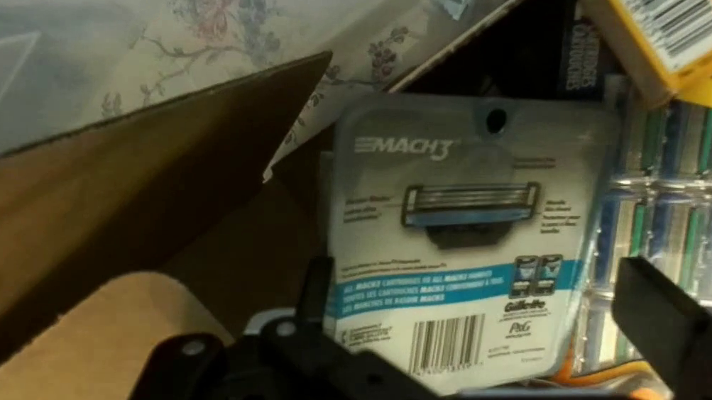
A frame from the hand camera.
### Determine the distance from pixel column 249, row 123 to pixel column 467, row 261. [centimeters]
9.8 centimeters

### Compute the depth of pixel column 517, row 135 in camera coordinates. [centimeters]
17.1 centimeters

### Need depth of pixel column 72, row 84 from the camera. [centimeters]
32.9 centimeters

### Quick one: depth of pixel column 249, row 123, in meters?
0.204 meters

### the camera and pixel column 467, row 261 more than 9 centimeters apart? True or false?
True

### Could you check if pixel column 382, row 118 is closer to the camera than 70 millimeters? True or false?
False

